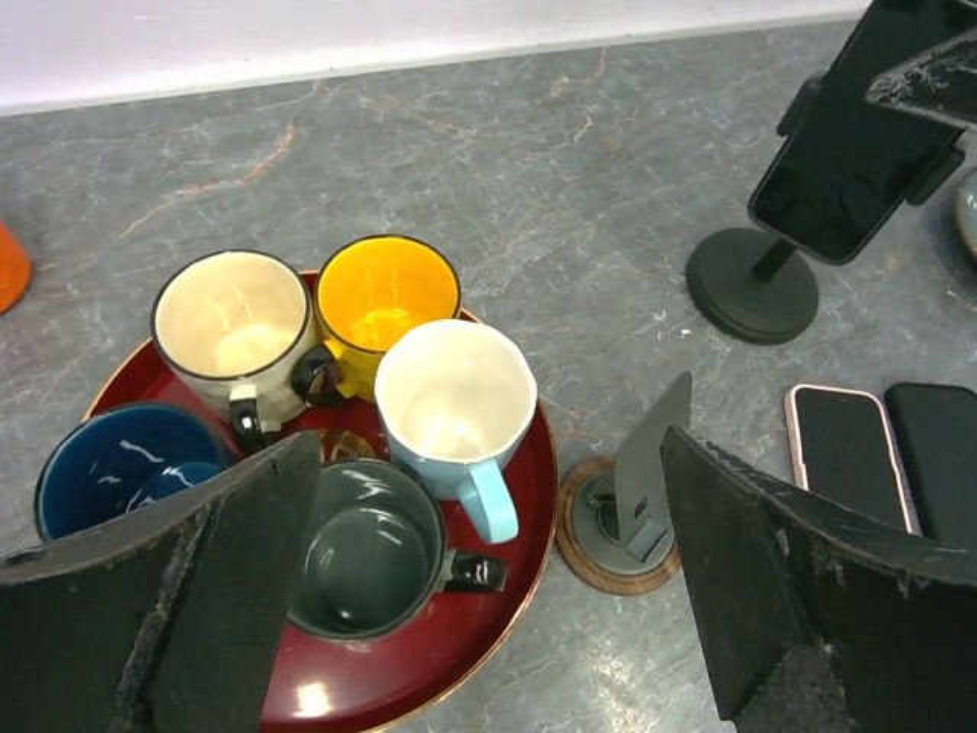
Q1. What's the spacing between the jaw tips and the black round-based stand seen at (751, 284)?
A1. 0.412m

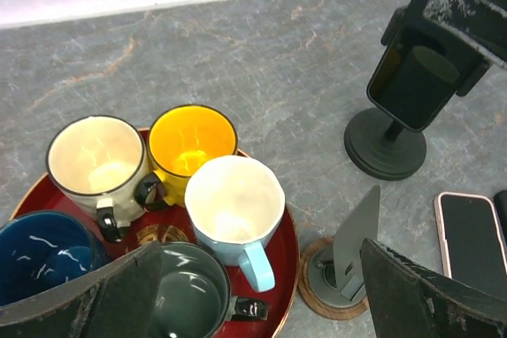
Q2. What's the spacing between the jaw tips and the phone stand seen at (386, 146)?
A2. 0.354m

